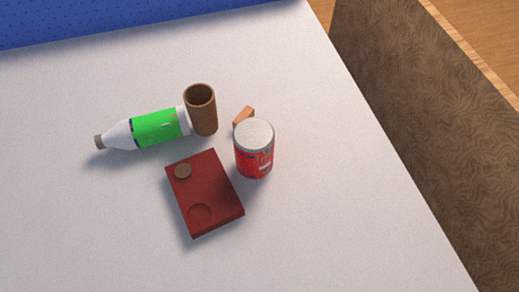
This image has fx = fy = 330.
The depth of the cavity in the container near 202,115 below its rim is 9.7 cm.
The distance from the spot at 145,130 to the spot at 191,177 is 13.0 cm.
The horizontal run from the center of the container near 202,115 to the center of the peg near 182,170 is 12.6 cm.
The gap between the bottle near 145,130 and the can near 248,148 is 10.4 cm.
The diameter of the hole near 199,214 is 4.2 cm.
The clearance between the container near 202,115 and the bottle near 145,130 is 0.6 cm.
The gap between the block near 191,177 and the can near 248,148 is 2.5 cm.
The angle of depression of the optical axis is 58°.
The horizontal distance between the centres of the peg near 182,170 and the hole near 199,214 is 9.1 cm.
